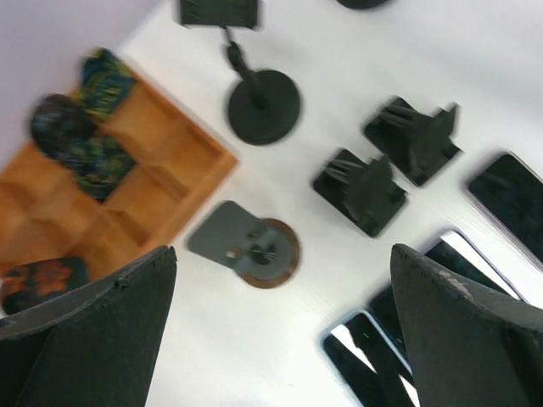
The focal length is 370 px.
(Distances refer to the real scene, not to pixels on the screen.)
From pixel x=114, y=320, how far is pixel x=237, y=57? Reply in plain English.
Measured point to point, pixel x=114, y=320 and pixel x=237, y=57 are 0.350 metres apart.
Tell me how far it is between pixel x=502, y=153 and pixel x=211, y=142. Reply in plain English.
As the crow flies, pixel x=502, y=153 to pixel x=211, y=142 is 0.370 metres.
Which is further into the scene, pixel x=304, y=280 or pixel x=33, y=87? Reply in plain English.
Checking pixel x=304, y=280 against pixel x=33, y=87, the farther from the camera turns out to be pixel x=33, y=87.
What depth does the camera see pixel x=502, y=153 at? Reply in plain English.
Pixel x=502, y=153 has a depth from the camera of 0.442 metres.
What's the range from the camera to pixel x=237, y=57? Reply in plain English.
The image puts pixel x=237, y=57 at a depth of 0.393 metres.
